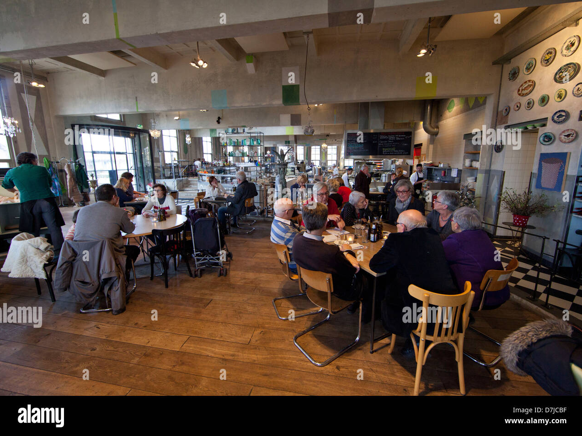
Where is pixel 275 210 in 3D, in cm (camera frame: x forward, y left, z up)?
(293, 18, 8)

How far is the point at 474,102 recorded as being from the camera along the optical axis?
249 inches

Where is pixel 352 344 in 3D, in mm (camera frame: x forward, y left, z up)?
(2280, -561, -1148)

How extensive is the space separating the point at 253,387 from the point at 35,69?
9.85 m

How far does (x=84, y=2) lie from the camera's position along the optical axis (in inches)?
124

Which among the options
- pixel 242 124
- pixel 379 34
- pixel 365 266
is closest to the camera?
pixel 365 266

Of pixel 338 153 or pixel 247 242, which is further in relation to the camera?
pixel 338 153

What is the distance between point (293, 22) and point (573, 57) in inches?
158

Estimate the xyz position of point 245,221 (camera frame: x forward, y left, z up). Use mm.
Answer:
(6936, 1249, -104)

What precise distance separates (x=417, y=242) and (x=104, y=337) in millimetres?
2975

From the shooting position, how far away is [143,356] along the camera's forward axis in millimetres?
2210

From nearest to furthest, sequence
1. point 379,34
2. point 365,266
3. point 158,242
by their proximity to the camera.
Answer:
point 365,266 → point 158,242 → point 379,34

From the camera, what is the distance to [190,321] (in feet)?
8.84

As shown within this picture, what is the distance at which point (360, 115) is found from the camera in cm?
848

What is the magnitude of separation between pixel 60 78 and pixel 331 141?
13.6 metres

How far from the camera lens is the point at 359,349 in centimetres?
228

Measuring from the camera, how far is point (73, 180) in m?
7.86

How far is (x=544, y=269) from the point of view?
12.9 feet

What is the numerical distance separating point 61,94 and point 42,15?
17.6 ft

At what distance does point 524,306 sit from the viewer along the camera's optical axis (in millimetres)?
2894

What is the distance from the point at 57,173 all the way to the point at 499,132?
37.7 ft

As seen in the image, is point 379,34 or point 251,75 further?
point 251,75
